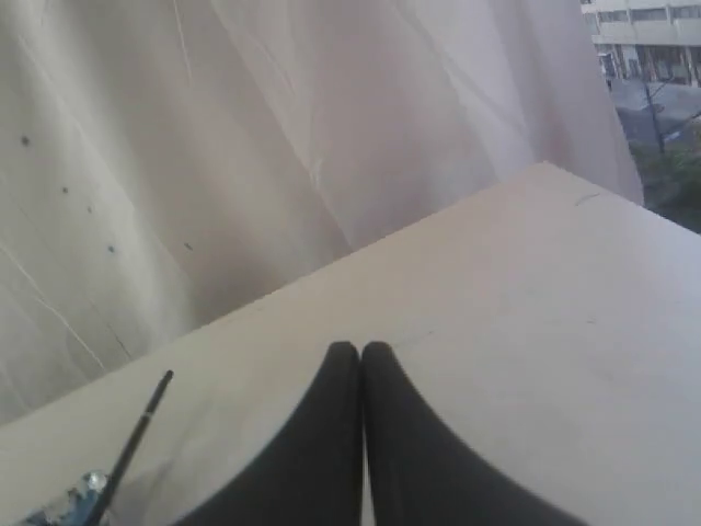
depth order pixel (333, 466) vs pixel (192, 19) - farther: pixel (192, 19)
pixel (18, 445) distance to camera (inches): 28.3
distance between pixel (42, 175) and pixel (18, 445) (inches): 14.6
